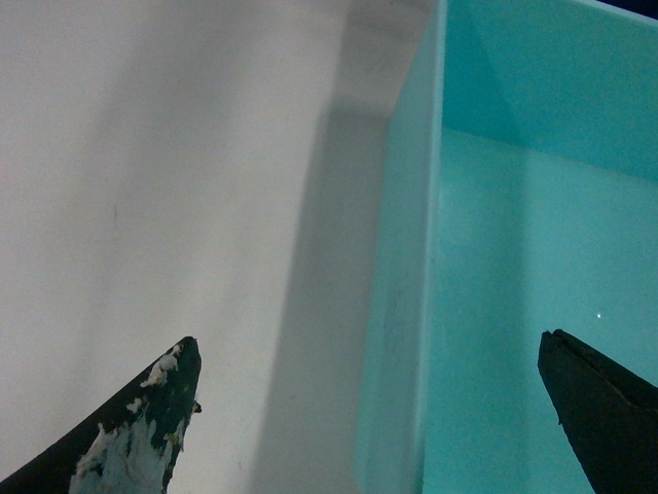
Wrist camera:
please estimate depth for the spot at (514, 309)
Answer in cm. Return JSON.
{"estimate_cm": 24.0}
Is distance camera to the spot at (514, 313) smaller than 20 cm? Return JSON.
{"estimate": false}
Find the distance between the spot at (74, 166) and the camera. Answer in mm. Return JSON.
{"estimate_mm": 214}
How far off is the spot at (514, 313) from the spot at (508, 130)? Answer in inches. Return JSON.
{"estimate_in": 4.7}
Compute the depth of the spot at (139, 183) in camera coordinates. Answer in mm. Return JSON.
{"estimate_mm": 218}
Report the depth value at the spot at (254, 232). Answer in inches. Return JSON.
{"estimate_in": 8.8}
